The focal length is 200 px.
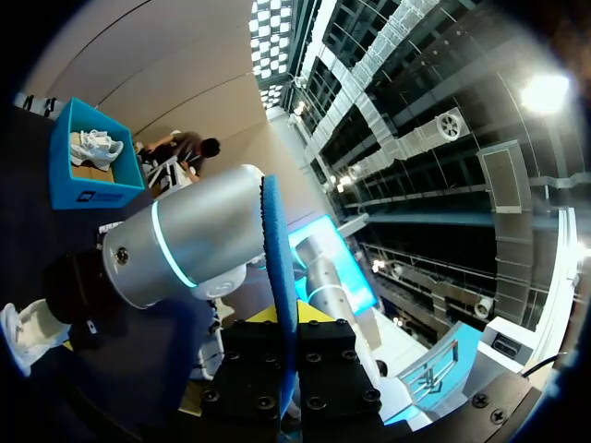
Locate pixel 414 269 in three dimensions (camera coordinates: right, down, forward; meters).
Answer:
(4.539, 1.623, 6.259)

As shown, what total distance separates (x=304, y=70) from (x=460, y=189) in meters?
6.327

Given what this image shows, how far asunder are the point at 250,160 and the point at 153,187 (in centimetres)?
121.5

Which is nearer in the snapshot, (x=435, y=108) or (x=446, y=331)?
(x=435, y=108)

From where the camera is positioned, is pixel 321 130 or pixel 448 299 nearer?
pixel 448 299

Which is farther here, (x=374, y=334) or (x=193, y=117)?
(x=374, y=334)

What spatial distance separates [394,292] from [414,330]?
6.730ft

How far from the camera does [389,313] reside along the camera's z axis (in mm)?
7541

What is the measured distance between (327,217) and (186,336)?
157.7 centimetres

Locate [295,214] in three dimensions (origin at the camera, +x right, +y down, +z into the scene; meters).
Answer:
(0.014, -0.133, 2.268)

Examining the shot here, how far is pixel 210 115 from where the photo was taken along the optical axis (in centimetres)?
195.9

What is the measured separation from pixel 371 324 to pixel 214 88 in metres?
3.489

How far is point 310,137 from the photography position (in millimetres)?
8216

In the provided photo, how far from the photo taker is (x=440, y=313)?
16.820 feet

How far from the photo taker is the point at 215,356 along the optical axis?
118.6 cm

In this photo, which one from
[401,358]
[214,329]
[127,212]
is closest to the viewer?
[127,212]

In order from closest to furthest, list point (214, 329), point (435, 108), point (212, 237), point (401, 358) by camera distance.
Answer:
point (212, 237) → point (214, 329) → point (401, 358) → point (435, 108)

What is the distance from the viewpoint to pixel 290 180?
7.602 feet

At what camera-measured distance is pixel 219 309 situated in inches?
62.03

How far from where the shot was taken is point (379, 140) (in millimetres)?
4833

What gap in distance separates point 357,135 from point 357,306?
20.109ft

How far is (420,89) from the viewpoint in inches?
122.22

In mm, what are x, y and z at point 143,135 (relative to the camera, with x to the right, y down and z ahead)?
(-1872, -1133, 1700)
